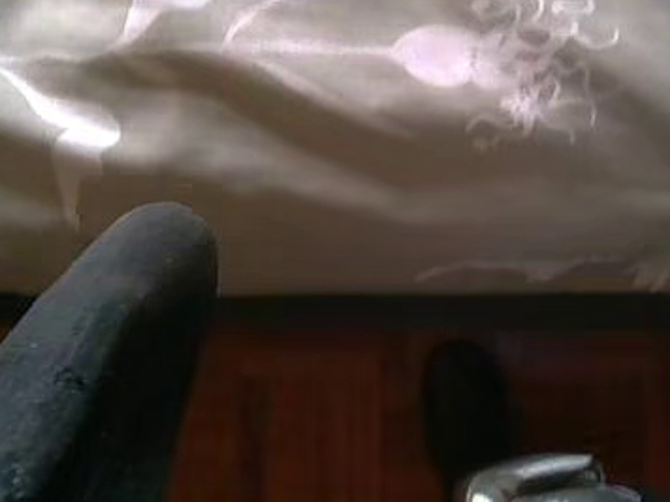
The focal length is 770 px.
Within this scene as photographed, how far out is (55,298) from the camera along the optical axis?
0.077m

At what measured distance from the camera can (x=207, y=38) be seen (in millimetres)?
245

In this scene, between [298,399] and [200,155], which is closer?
[200,155]

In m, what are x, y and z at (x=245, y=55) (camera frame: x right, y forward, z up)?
(-0.028, 0.243, 0.062)

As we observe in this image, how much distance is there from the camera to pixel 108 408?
0.228ft

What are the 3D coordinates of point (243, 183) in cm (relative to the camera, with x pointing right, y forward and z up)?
(-3.0, 26.1, 2.3)

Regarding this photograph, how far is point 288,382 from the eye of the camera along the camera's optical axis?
73.2 cm

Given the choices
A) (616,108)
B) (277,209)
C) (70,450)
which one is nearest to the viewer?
(70,450)

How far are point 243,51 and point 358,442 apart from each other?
538 millimetres

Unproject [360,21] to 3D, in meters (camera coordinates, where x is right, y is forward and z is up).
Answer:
(0.008, 0.240, 0.073)

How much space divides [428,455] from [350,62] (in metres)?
0.538

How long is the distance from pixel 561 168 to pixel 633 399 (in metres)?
0.521

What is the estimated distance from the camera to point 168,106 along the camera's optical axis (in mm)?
251

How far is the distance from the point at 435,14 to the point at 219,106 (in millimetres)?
76

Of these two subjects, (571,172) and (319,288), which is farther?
(319,288)

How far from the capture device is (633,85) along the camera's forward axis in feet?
0.759

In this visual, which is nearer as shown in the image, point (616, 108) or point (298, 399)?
point (616, 108)

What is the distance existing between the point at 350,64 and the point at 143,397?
0.180 metres

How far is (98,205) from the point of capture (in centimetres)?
27.0

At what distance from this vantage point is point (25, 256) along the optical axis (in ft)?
0.956

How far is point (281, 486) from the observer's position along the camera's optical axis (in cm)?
72.9

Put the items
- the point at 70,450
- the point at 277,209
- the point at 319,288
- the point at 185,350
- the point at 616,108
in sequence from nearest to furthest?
1. the point at 70,450
2. the point at 185,350
3. the point at 616,108
4. the point at 277,209
5. the point at 319,288
